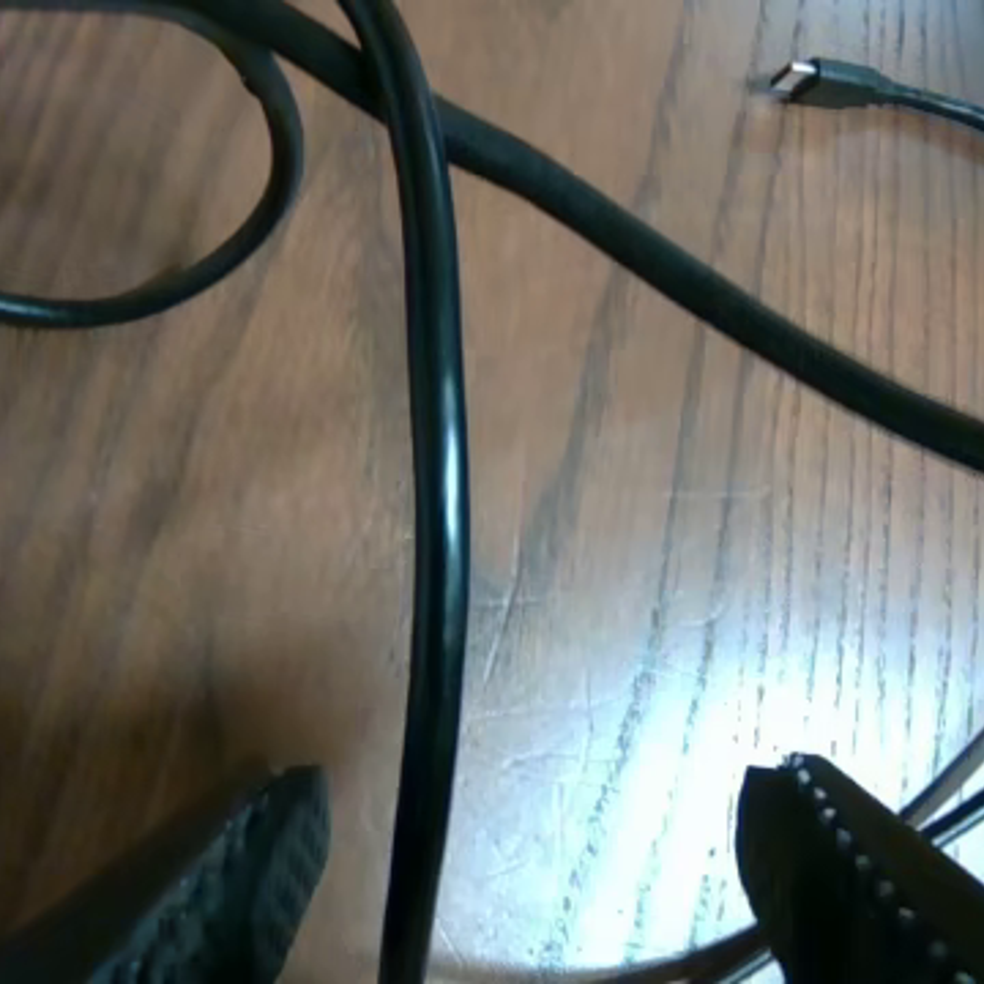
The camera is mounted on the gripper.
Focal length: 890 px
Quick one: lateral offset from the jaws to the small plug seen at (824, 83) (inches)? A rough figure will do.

3 in right, approximately.

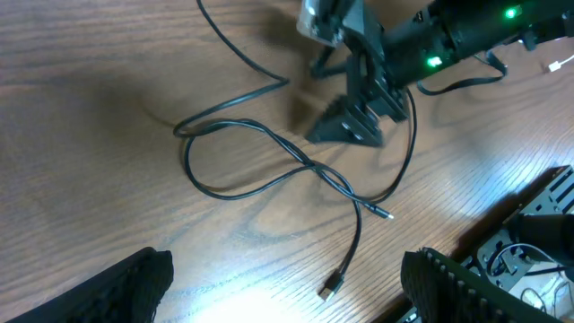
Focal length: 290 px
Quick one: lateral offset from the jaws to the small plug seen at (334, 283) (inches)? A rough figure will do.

2 in right, approximately.

